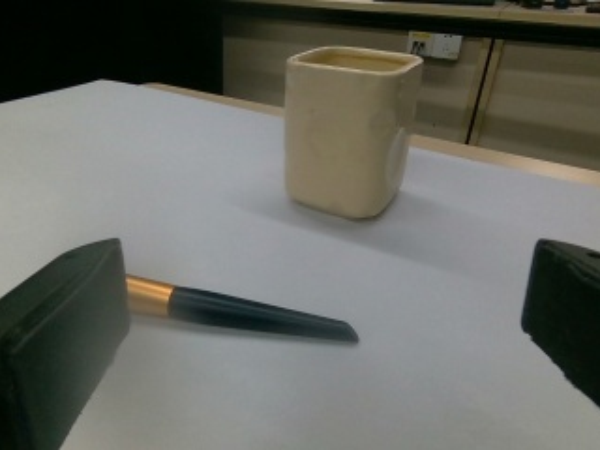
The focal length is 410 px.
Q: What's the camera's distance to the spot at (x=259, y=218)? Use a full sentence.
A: The z-distance from the camera to the spot at (x=259, y=218) is 0.306 m.
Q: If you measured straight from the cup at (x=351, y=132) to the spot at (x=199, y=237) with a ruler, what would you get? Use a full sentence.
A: Measured in 3D, the distance from the cup at (x=351, y=132) to the spot at (x=199, y=237) is 0.125 m.
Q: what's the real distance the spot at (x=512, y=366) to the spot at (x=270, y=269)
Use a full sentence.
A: The vector from the spot at (x=512, y=366) to the spot at (x=270, y=269) has a length of 0.139 m.
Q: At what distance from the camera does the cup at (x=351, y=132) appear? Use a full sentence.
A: The depth of the cup at (x=351, y=132) is 0.266 m.
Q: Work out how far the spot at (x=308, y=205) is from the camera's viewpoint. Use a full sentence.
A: Along the camera's viewing axis, the spot at (x=308, y=205) is 0.317 m out.
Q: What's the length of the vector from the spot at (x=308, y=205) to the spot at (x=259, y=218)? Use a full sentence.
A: Measured point to point, the spot at (x=308, y=205) and the spot at (x=259, y=218) are 0.040 m apart.
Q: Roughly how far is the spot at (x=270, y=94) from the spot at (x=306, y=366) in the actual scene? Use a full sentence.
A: The estimated distance from the spot at (x=306, y=366) to the spot at (x=270, y=94) is 1.677 m.
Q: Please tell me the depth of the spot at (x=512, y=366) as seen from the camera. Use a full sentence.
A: From where the picture was taken, the spot at (x=512, y=366) is about 0.197 m away.
